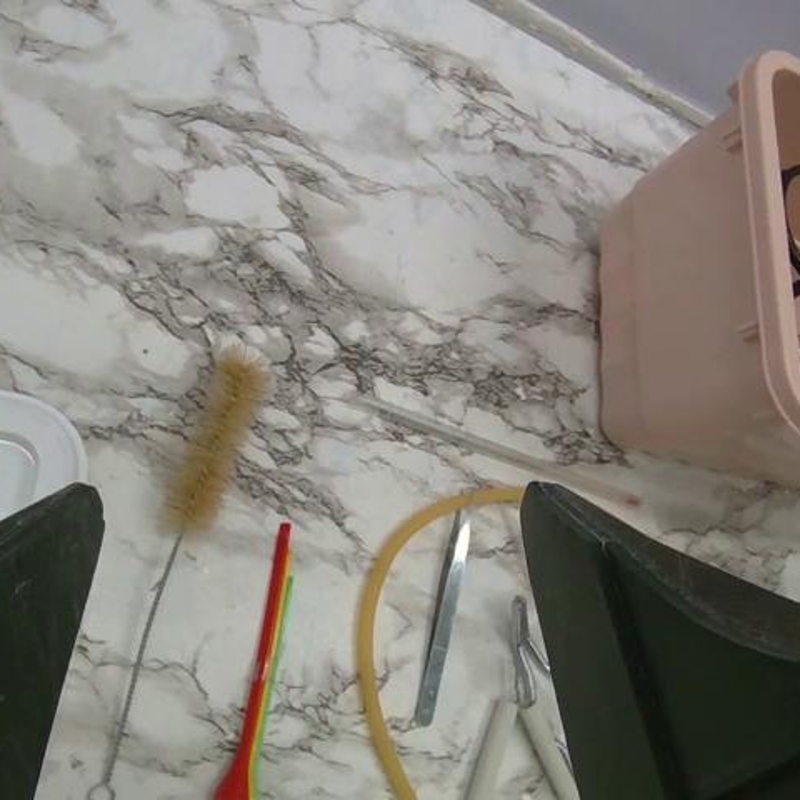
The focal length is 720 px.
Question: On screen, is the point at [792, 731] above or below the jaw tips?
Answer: Below.

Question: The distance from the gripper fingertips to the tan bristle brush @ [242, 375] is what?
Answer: ~21.6 cm.

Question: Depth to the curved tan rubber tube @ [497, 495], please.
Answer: ~40.2 cm.

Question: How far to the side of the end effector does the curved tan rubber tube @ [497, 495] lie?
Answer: Right 9.0 cm.

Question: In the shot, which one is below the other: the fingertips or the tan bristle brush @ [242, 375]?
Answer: The fingertips.

